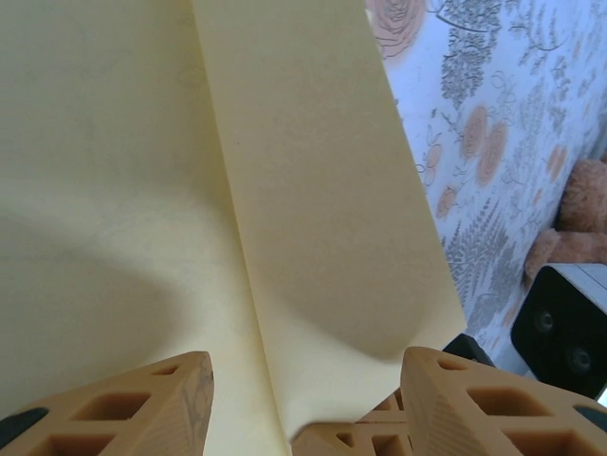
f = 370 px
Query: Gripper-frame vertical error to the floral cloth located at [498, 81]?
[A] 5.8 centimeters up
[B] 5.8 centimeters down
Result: A
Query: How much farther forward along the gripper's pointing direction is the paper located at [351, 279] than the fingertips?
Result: 1.1 centimeters
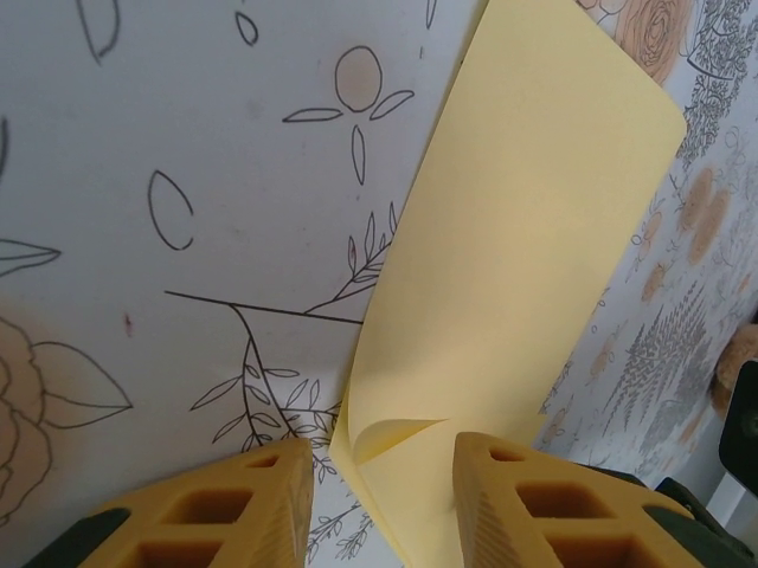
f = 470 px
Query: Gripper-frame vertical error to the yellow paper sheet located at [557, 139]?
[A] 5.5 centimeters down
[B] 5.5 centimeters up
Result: B
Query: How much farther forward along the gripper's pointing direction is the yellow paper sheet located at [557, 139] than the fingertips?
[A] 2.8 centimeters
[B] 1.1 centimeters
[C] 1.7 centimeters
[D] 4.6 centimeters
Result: D
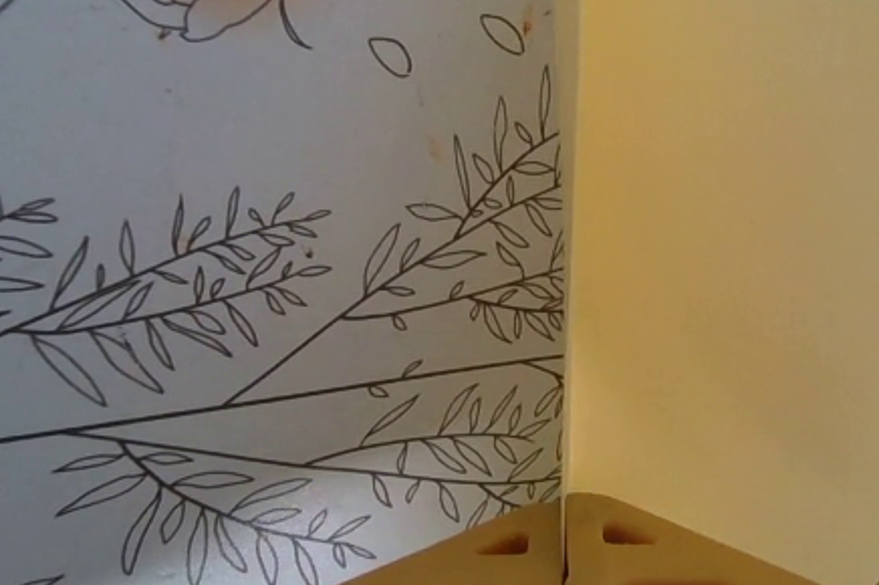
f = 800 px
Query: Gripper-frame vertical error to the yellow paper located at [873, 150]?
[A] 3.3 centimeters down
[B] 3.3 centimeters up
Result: B
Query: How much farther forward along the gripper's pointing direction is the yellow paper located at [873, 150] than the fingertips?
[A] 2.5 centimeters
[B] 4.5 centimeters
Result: B
